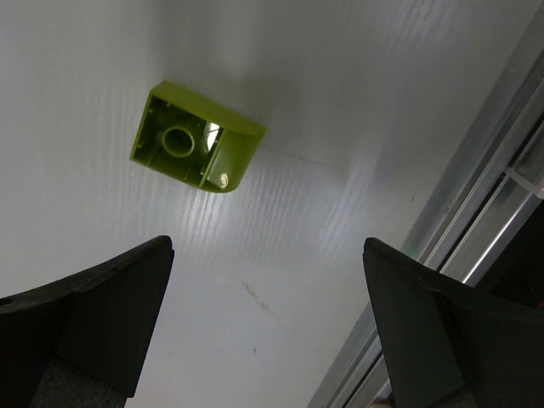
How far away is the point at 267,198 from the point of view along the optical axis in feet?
0.56

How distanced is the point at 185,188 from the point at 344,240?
0.09 meters

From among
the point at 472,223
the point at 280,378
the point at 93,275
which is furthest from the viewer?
the point at 280,378

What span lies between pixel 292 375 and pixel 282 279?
0.10 m

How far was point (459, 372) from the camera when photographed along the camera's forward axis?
0.07 metres

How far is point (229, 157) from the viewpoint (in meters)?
0.14

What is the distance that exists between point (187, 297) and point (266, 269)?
5.5 cm

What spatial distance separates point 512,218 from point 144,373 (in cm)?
26.6

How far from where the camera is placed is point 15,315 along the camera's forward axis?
0.06 m

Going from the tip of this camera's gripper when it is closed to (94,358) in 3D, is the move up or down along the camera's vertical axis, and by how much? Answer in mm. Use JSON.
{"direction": "down", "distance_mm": 23}

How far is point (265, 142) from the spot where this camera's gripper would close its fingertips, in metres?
0.05

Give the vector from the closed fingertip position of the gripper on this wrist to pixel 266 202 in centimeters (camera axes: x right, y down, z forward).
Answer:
(-0.1, -1.8, 2.5)

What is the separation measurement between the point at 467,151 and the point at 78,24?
17.9 cm

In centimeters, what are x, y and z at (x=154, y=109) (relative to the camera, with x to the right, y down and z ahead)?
(-4.8, -3.6, 12.8)

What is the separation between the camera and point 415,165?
0.535ft

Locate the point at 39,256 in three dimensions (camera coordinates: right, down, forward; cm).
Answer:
(-13.9, 3.2, 19.1)

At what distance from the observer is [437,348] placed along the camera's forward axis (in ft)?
0.26

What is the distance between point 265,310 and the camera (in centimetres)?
21.6

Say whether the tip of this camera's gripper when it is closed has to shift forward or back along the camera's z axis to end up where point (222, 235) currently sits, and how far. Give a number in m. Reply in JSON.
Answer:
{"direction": "forward", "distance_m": 0.035}

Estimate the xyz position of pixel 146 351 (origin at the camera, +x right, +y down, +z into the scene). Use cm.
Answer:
(-4.9, 5.6, 12.3)

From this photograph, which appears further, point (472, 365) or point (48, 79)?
point (48, 79)

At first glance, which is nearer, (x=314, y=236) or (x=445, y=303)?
(x=445, y=303)

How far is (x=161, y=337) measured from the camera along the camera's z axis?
0.753 ft

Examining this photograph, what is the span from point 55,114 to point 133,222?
63 millimetres

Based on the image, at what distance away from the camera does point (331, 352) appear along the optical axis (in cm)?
23.9

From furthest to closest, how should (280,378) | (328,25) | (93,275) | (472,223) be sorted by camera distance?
(280,378) → (472,223) → (328,25) → (93,275)

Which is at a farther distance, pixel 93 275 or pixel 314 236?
pixel 314 236
